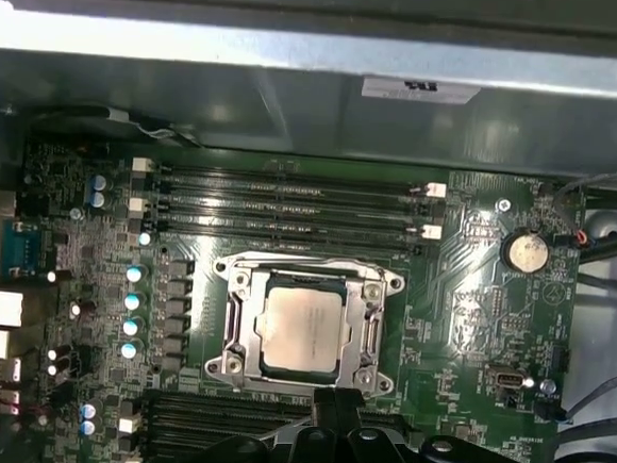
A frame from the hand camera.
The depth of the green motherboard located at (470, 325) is 23 cm.
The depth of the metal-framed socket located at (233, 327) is 23 cm.
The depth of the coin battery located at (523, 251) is 22 cm.
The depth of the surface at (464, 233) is 23 cm.
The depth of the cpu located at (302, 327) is 22 cm.
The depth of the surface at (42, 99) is 17 cm.
